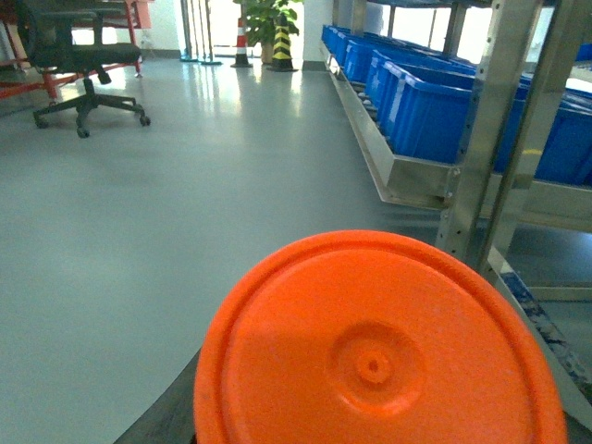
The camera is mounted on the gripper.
Looking through the camera, the orange lid near x=376, y=346 is about 0.07m away.
Looking at the point at x=444, y=264 and the point at x=80, y=104, the one further back is the point at x=80, y=104.
From the lens, the point at x=400, y=272 is about 0.07m away.
Measured from the camera, the point at x=310, y=254 is 0.07m away.
The 3D distance between the point at x=444, y=264 and the orange lid near x=376, y=346 comes to 0.02m.
